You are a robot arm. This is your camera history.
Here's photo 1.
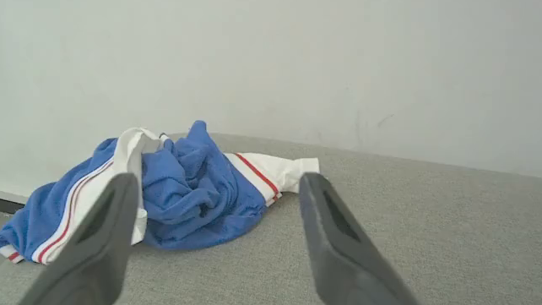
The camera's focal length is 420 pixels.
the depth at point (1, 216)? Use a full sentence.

The estimated depth of point (1, 216) from the camera is 1.004 m.

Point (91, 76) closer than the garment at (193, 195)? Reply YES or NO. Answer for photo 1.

NO

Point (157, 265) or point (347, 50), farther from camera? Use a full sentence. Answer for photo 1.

Of point (157, 265) and point (347, 50), the more distant from the viewpoint is point (347, 50).

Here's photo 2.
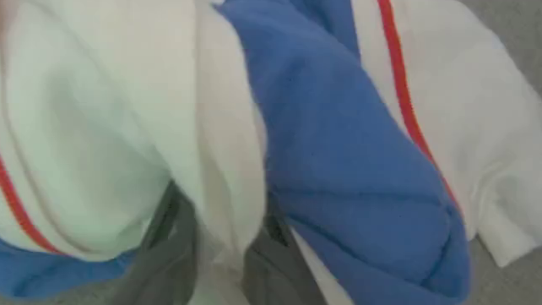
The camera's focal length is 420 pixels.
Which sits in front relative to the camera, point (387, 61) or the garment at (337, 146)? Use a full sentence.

Between point (387, 61) and the garment at (337, 146), the one closer to the camera is the garment at (337, 146).

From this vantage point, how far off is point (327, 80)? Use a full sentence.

The estimated depth of point (327, 80) from the camera is 0.099 m.

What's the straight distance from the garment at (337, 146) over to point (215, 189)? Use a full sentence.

In the real scene, the garment at (337, 146) and point (215, 189) are separated by 0.034 m, point to point.

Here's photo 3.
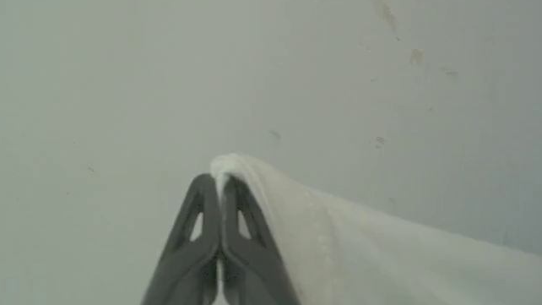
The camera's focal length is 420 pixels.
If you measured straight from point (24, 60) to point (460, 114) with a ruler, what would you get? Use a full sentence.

Point (24, 60) and point (460, 114) are 0.447 m apart.

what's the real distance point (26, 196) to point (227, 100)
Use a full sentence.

From point (26, 196) to point (227, 100) it is 0.185 m.

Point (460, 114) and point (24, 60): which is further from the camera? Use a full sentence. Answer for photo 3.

Between point (460, 114) and point (24, 60), the more distant from the lens is point (460, 114).

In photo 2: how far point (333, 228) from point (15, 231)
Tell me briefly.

Straight-line distance, point (333, 228) to point (15, 231): 0.073 m.

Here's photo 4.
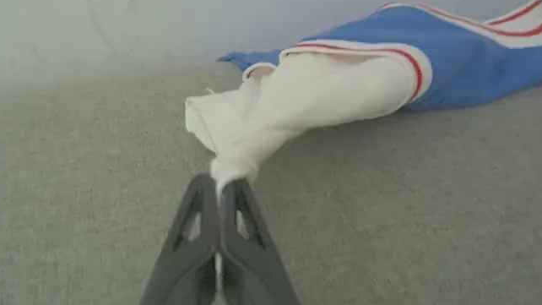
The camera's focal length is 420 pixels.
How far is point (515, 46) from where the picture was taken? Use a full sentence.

The camera is separated from point (515, 46) by 0.285 m.

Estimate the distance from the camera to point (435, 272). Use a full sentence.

In camera coordinates, point (435, 272) has a depth of 0.177 m.

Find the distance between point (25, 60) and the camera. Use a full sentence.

Looking through the camera, point (25, 60) is about 0.362 m away.

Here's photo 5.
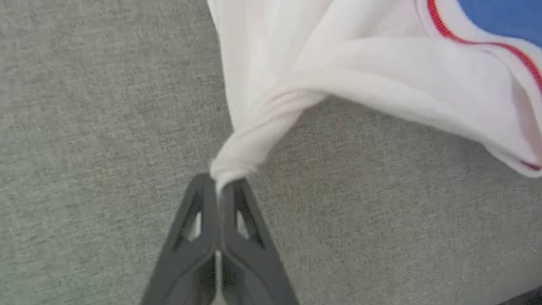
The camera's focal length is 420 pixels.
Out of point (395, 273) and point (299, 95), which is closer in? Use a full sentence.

The nearer to the camera, of point (395, 273) and point (299, 95), is point (299, 95).

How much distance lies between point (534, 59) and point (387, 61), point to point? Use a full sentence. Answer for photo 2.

Point (534, 59) and point (387, 61) sit about 0.123 m from each other.

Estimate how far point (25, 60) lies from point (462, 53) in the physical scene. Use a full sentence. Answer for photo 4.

Taking depth into account, point (462, 53) and point (25, 60) are 0.355 m apart.

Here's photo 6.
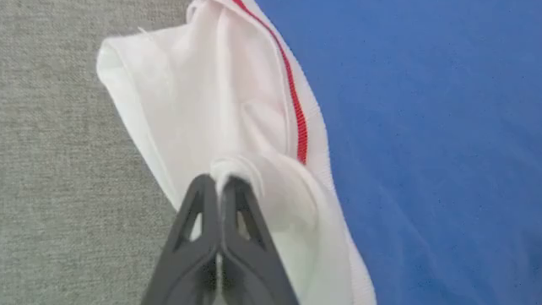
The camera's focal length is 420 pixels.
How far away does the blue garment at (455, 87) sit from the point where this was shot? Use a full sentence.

In camera coordinates, the blue garment at (455, 87) has a depth of 0.213 m.

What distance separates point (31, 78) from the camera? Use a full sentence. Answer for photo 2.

Point (31, 78) sits 0.080 m from the camera.

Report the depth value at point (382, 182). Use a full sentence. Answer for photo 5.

The camera sees point (382, 182) at a depth of 0.154 m.

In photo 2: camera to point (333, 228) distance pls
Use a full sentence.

Relative to the camera, point (333, 228) sits at a depth of 0.105 m.

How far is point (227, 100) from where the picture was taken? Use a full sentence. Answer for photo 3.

Point (227, 100) sits 0.382 m from the camera.

